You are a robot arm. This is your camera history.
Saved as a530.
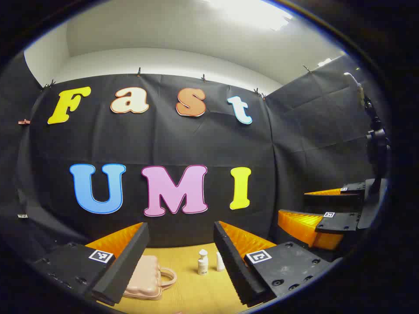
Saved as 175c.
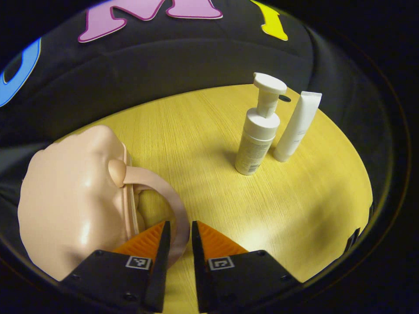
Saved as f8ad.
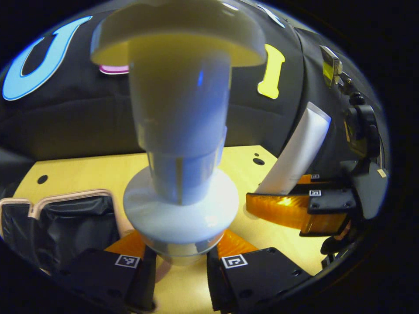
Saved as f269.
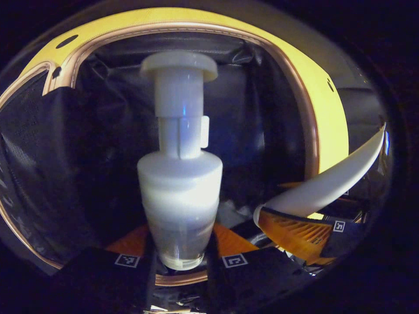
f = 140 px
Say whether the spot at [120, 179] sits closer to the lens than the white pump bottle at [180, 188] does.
no
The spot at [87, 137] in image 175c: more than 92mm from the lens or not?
yes
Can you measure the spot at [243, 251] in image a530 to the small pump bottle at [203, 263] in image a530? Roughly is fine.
roughly 563mm
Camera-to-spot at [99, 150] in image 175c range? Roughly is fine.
roughly 129mm
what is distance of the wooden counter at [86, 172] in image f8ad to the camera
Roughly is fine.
roughly 334mm
